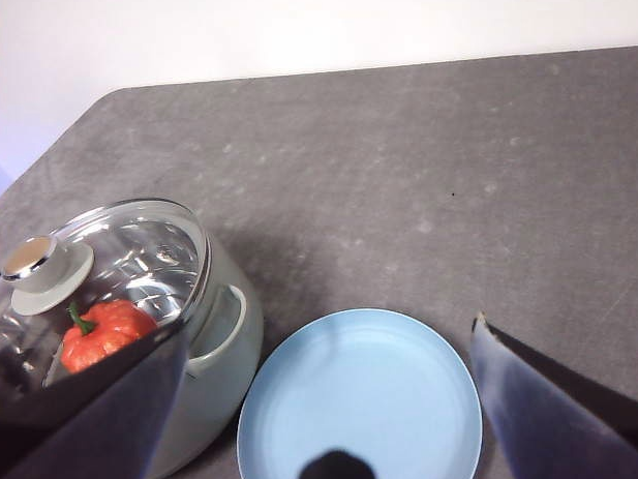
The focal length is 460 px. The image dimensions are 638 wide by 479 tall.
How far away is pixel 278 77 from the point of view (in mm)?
847

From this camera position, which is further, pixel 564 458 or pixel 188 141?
pixel 188 141

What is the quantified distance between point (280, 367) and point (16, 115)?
1127mm

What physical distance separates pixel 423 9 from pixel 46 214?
66.2 centimetres

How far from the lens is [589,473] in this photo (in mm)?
81

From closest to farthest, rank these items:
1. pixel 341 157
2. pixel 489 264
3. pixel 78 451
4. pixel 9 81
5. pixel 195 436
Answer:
pixel 78 451, pixel 195 436, pixel 489 264, pixel 341 157, pixel 9 81

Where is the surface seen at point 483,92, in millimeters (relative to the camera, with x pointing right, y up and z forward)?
(226, 202, 640)

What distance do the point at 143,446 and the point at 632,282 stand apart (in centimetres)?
43.0

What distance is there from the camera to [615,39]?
620 mm

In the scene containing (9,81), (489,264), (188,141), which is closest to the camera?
(489,264)

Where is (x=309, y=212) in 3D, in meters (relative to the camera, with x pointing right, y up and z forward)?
(-0.012, 0.034, 0.584)

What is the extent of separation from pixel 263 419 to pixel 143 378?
0.333 metres

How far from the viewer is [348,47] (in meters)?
0.766

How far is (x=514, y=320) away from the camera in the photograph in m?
0.412

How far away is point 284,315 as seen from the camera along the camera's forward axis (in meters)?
0.492

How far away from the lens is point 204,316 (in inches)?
14.14

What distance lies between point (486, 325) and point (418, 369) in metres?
0.301

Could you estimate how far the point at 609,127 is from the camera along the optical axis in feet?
1.729

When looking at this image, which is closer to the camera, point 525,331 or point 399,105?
point 525,331

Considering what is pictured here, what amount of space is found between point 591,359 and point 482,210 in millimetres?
189

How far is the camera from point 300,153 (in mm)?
672

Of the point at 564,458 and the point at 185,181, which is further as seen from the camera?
the point at 185,181

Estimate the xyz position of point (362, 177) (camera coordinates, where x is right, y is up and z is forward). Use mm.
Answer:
(56, 80, 598)
